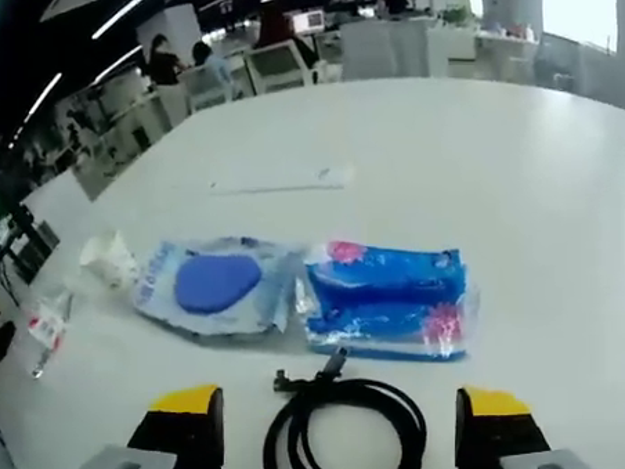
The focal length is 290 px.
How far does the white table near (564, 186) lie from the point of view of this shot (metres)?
Looks like 0.305 metres.
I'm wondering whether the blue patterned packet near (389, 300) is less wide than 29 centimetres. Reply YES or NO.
YES
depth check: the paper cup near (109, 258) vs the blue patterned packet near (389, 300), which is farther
The paper cup is deeper.
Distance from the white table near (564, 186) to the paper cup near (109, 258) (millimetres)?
I'd say 584 millimetres.
